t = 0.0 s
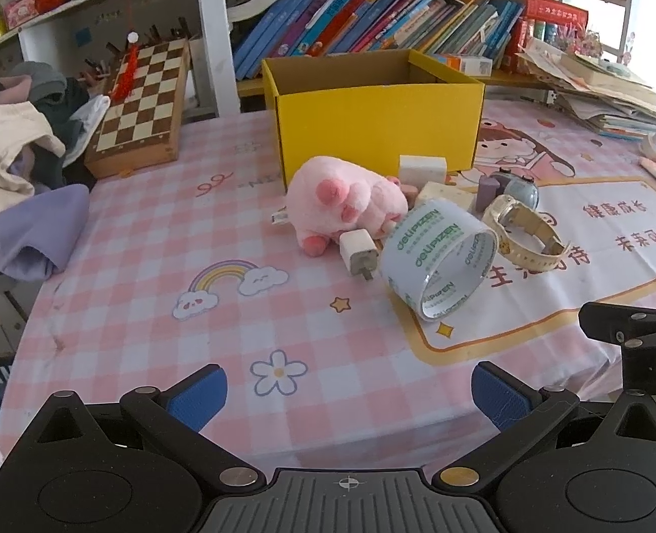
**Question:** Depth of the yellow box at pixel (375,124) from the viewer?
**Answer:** About 37.7cm

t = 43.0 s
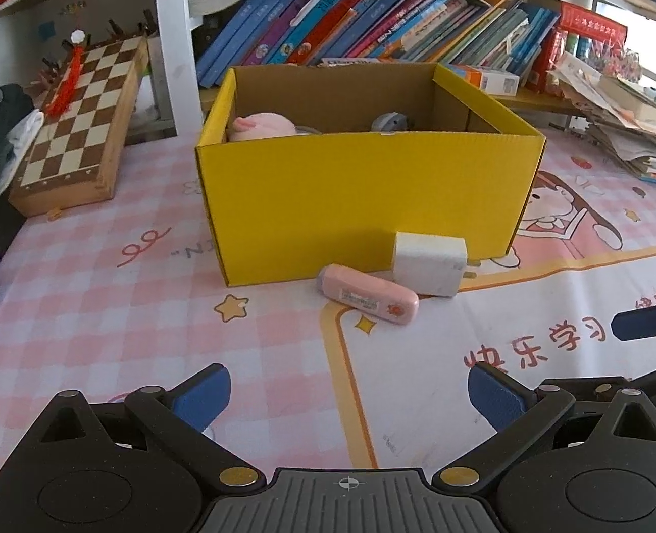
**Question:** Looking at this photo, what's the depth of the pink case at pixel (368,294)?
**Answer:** About 25.2cm

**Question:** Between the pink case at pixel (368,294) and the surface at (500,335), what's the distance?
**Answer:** About 10.1cm

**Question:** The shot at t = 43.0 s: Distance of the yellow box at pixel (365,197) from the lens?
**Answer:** About 24.4cm

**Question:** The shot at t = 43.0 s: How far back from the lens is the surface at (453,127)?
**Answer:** About 36.3cm

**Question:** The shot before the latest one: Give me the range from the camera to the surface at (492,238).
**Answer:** About 25.9cm

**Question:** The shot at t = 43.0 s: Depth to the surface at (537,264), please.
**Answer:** About 30.3cm

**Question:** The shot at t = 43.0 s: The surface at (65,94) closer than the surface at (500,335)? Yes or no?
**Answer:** No

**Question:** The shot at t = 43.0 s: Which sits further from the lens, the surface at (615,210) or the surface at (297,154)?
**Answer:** The surface at (615,210)

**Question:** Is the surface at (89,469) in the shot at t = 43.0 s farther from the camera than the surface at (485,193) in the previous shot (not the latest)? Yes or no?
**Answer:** No

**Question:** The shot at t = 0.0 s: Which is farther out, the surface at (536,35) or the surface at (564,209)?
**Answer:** The surface at (536,35)

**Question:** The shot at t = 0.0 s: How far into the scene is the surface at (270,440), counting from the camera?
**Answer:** About 22.0cm

